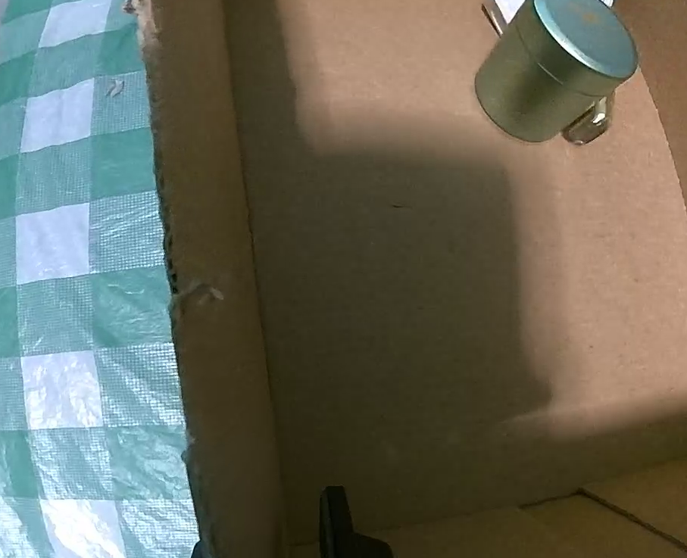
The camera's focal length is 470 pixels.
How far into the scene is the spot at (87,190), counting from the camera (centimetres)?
16.5 centimetres.
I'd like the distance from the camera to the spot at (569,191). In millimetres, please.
186 millimetres.
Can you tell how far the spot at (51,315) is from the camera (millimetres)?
156 millimetres.
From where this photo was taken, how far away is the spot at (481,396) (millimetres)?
168 millimetres.
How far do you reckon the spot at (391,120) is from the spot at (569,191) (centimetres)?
8.2 centimetres.
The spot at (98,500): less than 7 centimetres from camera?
No.
